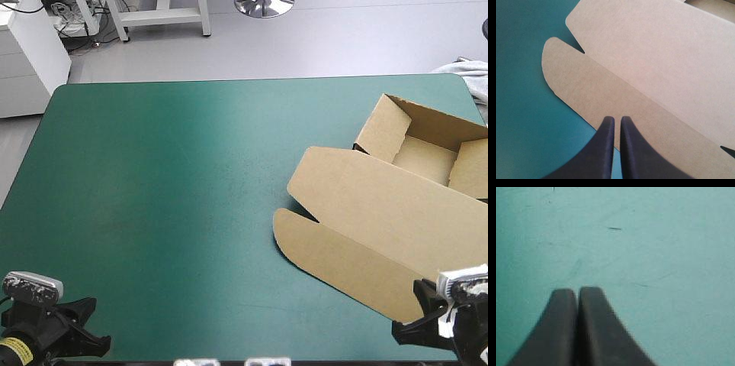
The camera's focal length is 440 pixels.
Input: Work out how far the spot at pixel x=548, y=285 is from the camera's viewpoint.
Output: Estimated at 26.9 cm.
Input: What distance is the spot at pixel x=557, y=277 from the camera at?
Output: The camera is 27.1 cm from the spot at pixel x=557, y=277.
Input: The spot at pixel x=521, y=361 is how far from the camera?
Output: It's roughly 8.3 cm from the lens.
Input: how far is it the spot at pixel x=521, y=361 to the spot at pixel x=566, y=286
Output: approx 18.8 cm
